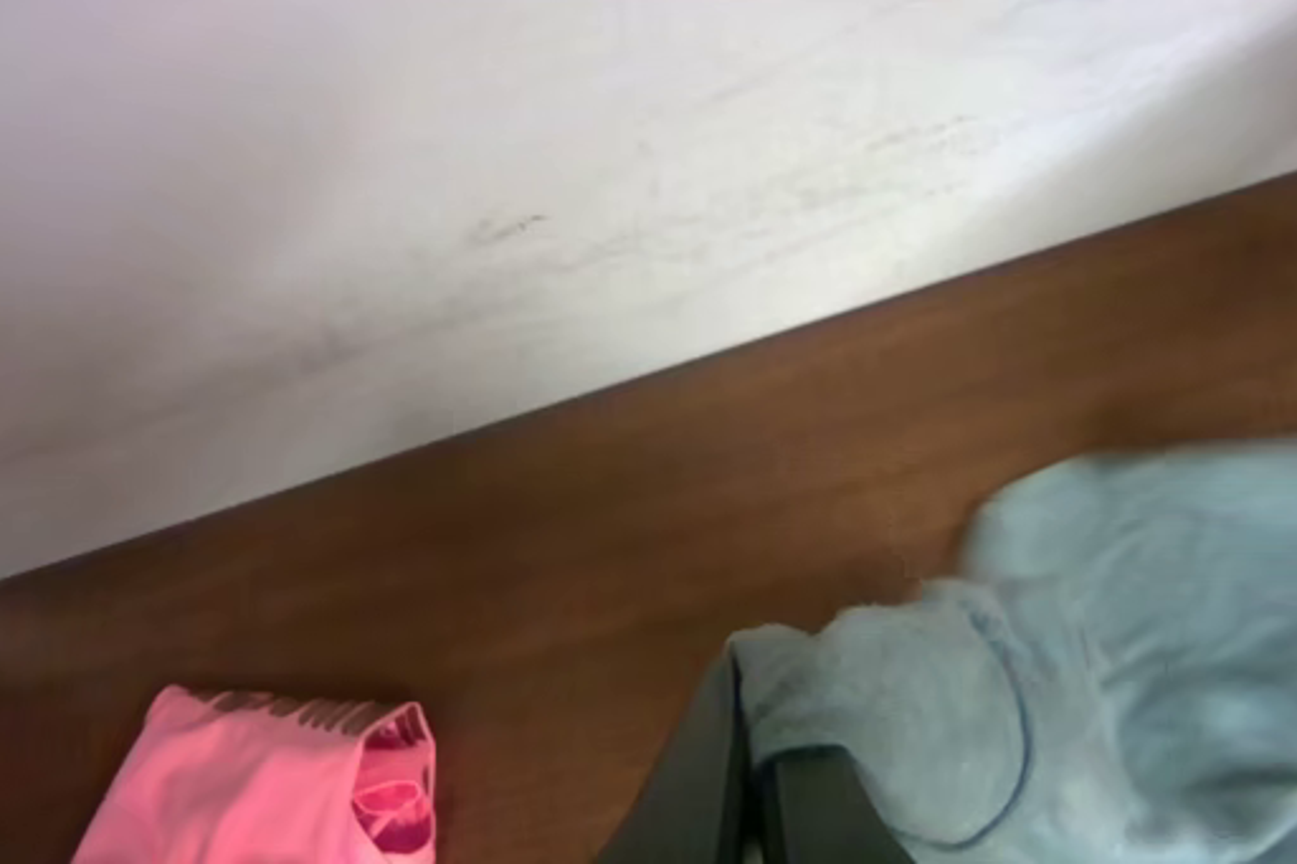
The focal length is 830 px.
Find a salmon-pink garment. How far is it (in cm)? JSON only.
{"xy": [279, 779], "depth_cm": 41.6}
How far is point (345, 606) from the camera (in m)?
0.505
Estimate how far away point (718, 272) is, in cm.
44.7
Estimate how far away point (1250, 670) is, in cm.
39.5
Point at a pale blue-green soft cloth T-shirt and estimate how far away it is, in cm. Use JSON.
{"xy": [1207, 639], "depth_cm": 40.3}
